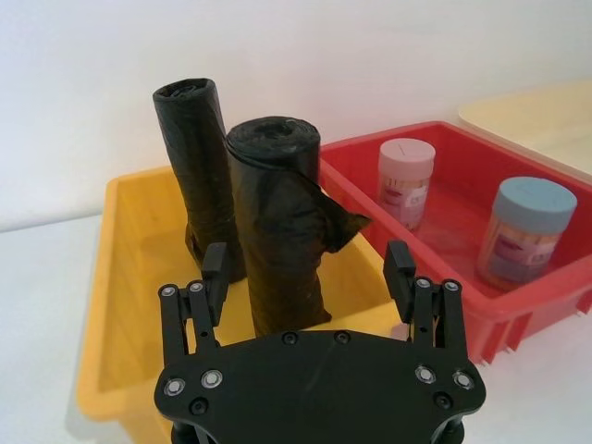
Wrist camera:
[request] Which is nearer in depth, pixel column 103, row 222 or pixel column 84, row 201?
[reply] pixel column 103, row 222
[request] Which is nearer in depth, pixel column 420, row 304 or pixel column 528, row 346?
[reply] pixel column 420, row 304
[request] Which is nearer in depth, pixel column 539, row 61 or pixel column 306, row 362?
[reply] pixel column 306, row 362
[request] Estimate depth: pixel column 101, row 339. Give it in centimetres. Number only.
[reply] 20.0
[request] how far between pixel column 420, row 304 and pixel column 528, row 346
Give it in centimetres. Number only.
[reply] 19.3
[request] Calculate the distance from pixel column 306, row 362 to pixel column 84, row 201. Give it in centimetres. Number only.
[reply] 37.4
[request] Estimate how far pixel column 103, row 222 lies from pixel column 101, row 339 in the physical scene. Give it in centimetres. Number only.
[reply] 13.2
